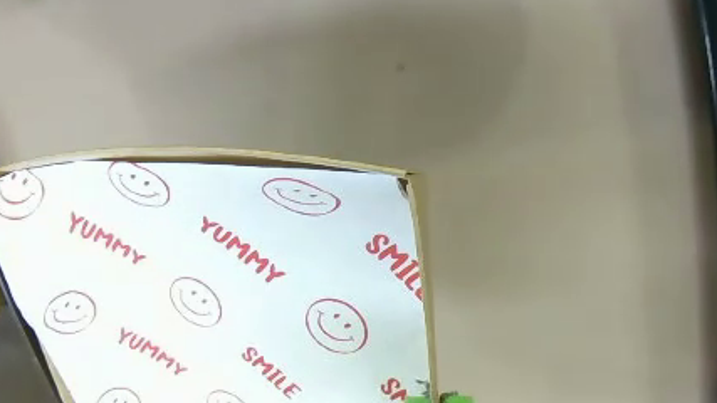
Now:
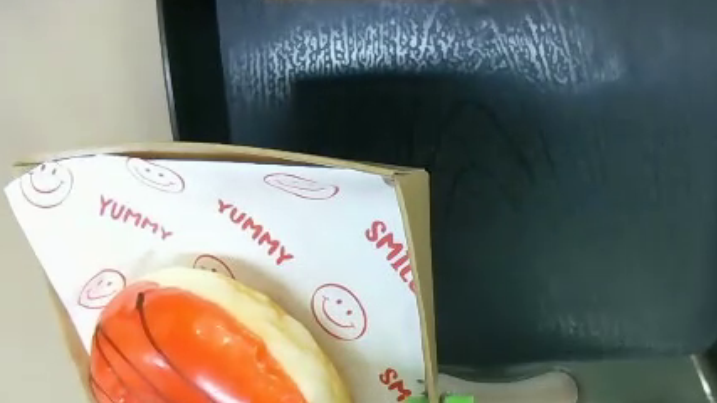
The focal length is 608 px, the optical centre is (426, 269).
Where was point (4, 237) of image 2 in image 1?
hidden
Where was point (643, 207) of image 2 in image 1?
out of view
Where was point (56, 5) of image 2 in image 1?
[555, 186]
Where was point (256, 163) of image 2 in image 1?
moved
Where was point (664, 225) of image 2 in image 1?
out of view
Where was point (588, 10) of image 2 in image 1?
out of view
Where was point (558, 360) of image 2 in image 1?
out of view
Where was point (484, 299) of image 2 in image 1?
out of view
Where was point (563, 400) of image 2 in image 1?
out of view
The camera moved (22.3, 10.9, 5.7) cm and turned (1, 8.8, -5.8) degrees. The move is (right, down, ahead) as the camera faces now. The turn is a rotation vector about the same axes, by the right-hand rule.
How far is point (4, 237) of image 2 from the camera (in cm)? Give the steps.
In image 1: hidden, so can't triangulate
Depth ≈ 31.9 cm
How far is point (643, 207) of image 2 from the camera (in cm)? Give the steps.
In image 1: out of view, so can't triangulate
Depth ≈ 28.0 cm
